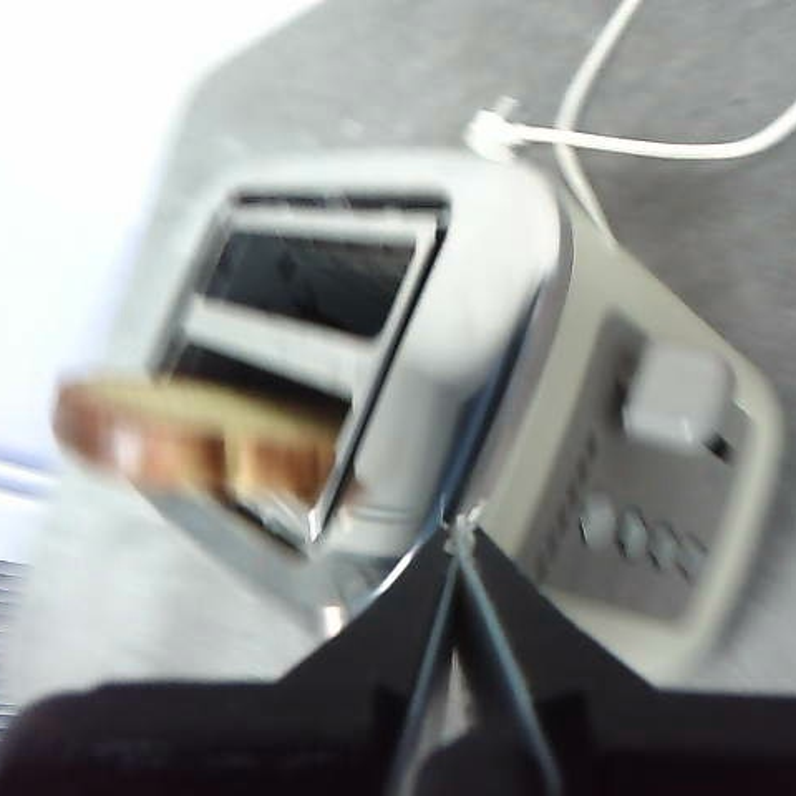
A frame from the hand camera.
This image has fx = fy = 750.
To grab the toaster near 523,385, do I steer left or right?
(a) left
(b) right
(b) right
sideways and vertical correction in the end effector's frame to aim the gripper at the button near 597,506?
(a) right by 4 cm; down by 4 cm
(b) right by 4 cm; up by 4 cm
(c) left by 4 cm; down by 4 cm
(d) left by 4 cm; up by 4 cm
(a) right by 4 cm; down by 4 cm
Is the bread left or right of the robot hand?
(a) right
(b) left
(b) left
